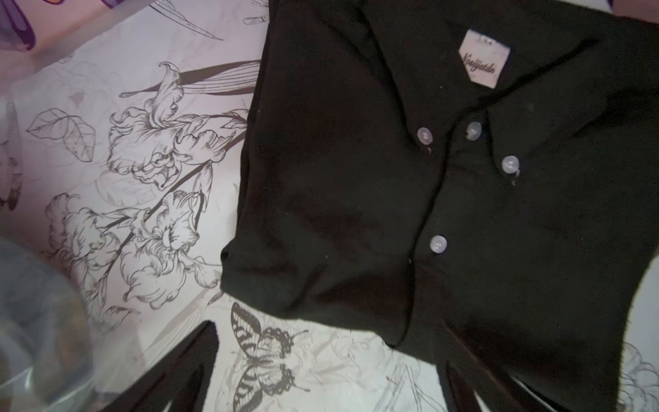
<question>Would the white neck label remain out ahead of the end effector after it moves 300 millimeters forward? Answer yes or no.</question>
<answer>No</answer>
<question>Could you tell me the side and height adjustment to line the gripper up with the folded shirt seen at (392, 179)? Reply in plain English.</question>
<answer>Aiming the tool tip at the folded shirt without moving forward requires 47 millimeters to the right and 29 millimeters up.</answer>
<question>What is the two-direction offset between the gripper axis and the white neck label? Reply in plain English.</question>
<answer>To line the gripper up with the white neck label, it should move 111 millimeters to the right and 100 millimeters up.</answer>
<question>How much reach is still needed along the approach axis to get level with the folded shirt? Reply in plain English.</question>
<answer>Counting only the direction the gripper points, the folded shirt is ahead of the jaw tips by 91 millimeters.</answer>
